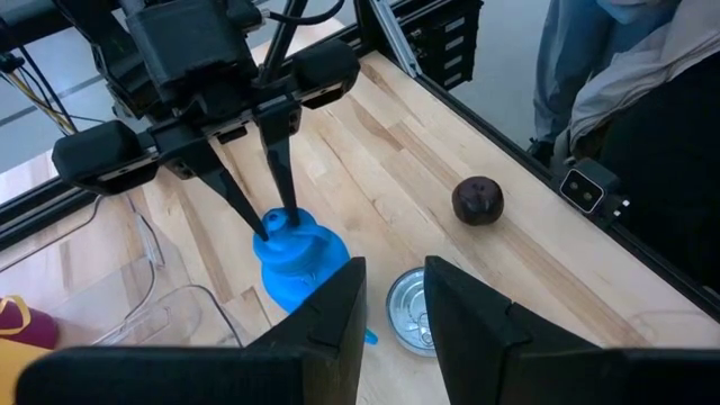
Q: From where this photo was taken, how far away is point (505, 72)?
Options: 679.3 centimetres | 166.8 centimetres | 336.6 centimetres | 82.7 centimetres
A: 166.8 centimetres
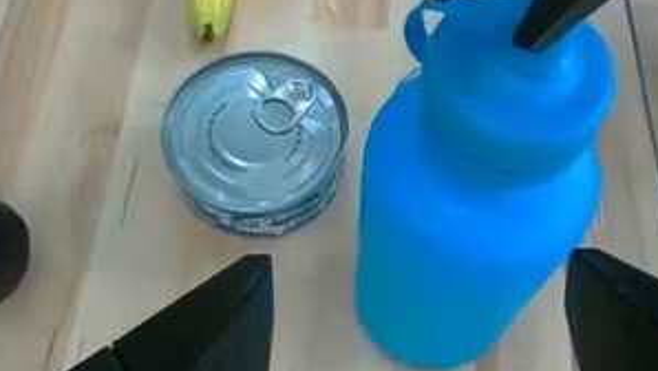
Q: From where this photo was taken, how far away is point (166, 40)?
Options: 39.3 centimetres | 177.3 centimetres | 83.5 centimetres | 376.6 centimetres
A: 39.3 centimetres
